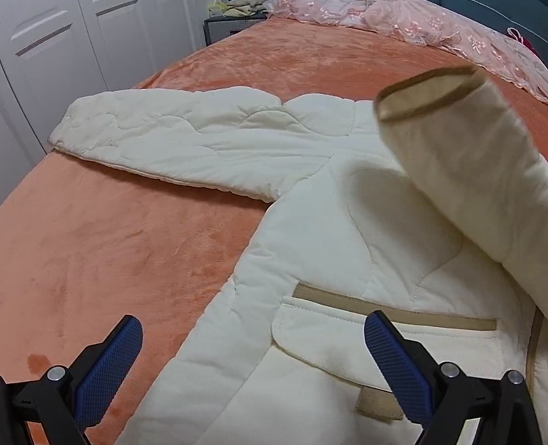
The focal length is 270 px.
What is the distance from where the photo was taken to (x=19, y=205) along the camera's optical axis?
0.243 meters

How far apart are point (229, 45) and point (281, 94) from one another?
1.387ft

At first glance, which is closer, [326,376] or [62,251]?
[326,376]

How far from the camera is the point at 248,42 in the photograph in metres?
0.666

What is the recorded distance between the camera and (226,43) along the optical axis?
0.663 m

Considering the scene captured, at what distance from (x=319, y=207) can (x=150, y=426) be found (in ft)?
0.599

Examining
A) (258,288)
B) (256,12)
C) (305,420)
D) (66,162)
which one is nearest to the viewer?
(305,420)

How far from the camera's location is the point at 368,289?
0.162m

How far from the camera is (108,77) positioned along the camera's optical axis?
934 mm

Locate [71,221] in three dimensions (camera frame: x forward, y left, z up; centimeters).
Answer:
(22.0, 20.3, 0.3)

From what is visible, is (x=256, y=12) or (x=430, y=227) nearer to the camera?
(x=430, y=227)

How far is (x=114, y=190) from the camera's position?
24.8cm

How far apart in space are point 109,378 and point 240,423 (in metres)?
0.071

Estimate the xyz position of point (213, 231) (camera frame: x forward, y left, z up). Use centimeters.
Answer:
(21.1, 4.8, -0.7)

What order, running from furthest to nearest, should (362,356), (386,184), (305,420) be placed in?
(386,184), (362,356), (305,420)

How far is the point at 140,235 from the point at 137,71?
1.300 meters

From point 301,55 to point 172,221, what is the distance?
0.538 meters

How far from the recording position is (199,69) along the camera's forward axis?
0.496 meters

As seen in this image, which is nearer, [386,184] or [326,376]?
[326,376]

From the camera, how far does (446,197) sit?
165mm

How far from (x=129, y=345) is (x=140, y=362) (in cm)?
7.0

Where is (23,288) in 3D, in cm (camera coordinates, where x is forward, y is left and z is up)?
(16.6, 23.0, -5.8)

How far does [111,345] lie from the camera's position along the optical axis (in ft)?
0.252
